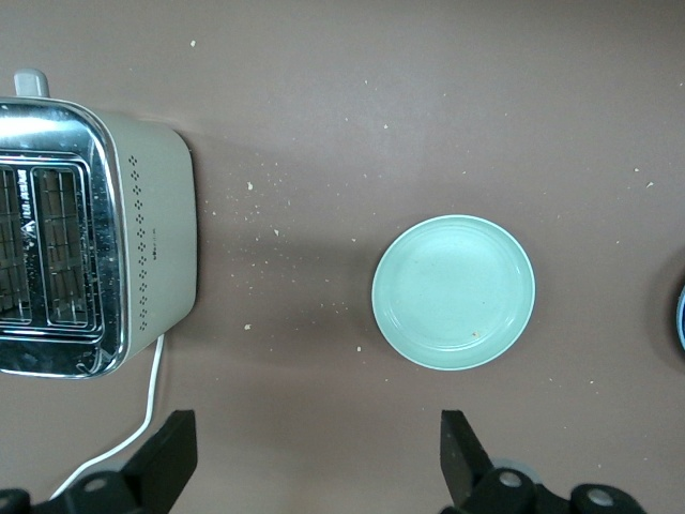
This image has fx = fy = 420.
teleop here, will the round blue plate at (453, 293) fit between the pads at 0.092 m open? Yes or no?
No.
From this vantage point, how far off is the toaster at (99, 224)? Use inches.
13.7 in.
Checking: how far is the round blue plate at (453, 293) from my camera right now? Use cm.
52.9 cm.
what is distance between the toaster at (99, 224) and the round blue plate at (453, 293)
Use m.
0.397 m.
